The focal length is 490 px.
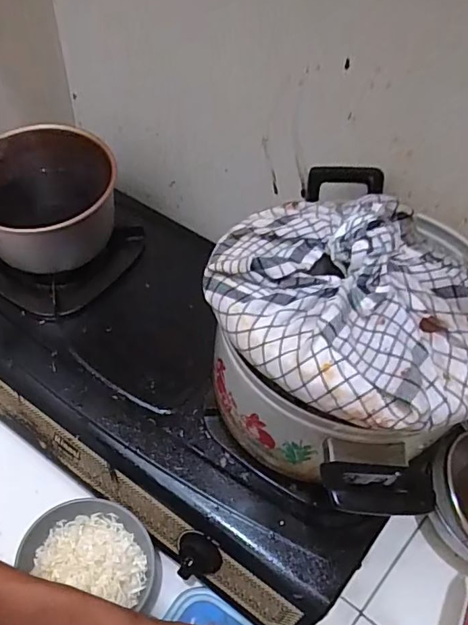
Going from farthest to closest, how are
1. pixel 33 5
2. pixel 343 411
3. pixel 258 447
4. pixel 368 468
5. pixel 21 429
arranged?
pixel 33 5 > pixel 21 429 > pixel 258 447 > pixel 368 468 > pixel 343 411

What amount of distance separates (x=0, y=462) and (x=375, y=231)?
1.768 ft

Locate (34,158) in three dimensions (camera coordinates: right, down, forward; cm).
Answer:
(-27.1, -18.7, 69.2)

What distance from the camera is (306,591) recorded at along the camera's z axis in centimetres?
46.0

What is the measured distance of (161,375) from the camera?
0.604 m

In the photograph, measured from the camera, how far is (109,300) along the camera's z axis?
67.1 centimetres

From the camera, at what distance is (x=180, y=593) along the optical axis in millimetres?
522

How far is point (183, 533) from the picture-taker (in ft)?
1.677

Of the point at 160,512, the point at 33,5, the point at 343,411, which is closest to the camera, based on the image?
the point at 343,411

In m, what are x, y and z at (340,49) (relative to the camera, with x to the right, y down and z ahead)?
(0.088, -0.227, 0.576)

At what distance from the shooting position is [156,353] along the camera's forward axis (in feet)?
2.065

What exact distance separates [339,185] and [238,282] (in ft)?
0.772

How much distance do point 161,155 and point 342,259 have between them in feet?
1.560

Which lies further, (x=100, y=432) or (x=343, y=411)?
(x=100, y=432)

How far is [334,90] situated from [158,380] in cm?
34.9

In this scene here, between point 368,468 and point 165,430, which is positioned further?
point 165,430

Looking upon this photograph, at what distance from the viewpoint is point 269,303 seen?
37.9cm

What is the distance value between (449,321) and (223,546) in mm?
302

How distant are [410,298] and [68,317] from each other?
0.421 metres

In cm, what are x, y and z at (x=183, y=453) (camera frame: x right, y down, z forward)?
(-5.9, 16.7, 53.7)

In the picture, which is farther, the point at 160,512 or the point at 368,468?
the point at 160,512

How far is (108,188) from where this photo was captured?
2.040ft

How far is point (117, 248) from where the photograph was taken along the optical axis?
0.720 meters
